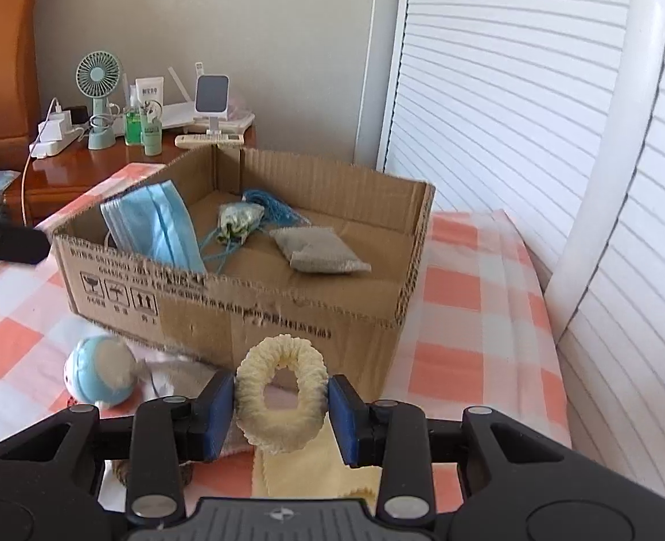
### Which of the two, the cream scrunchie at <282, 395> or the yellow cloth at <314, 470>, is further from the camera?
the cream scrunchie

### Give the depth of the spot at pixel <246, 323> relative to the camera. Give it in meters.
0.249 m

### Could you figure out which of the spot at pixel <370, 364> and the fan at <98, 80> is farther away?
the fan at <98, 80>

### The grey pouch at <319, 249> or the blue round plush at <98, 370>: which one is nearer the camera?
the blue round plush

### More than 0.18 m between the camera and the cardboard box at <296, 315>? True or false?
true

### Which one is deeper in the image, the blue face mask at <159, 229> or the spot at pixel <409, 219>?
the spot at pixel <409, 219>

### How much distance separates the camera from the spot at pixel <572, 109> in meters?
0.410 m

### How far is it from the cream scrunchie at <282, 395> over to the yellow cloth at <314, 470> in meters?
0.062 m

